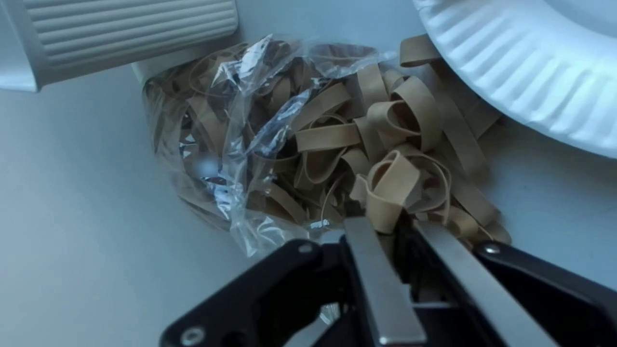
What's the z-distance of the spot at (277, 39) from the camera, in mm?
About 244 millimeters
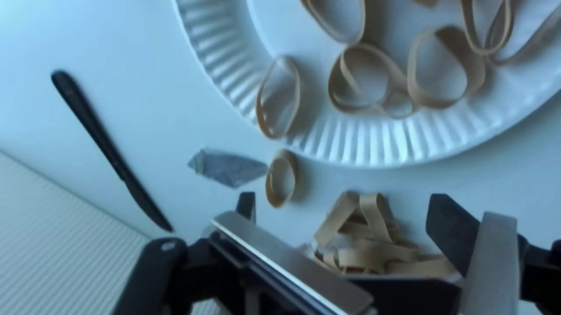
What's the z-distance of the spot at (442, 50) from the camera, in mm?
About 180 millimeters
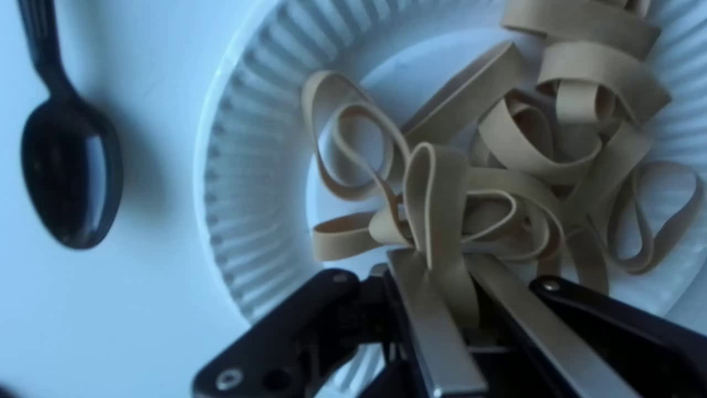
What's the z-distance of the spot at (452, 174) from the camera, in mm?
About 116 millimeters
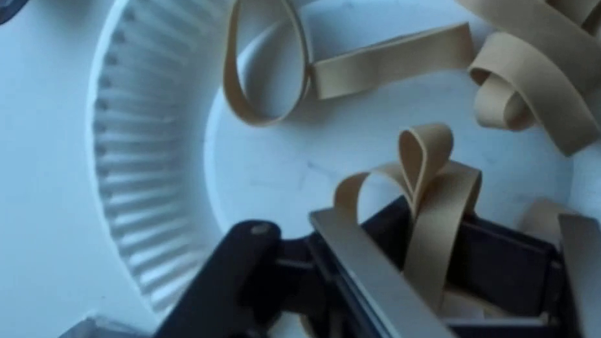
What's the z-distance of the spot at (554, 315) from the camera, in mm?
About 86 millimeters
